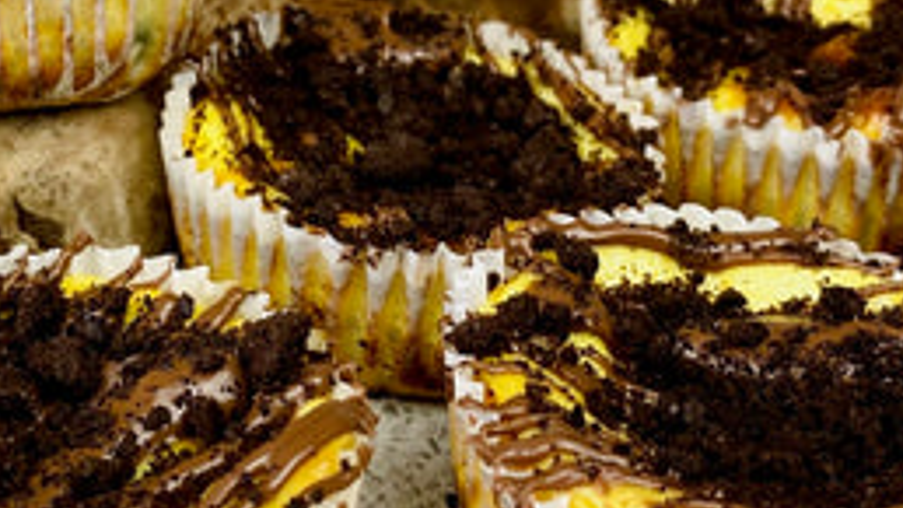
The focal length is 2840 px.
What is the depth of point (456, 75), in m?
0.430
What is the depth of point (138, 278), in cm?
38.1
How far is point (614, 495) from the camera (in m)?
0.348
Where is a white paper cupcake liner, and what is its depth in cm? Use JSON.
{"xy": [330, 268], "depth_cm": 39.5}
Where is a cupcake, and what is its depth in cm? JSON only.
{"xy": [383, 166], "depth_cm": 40.7}
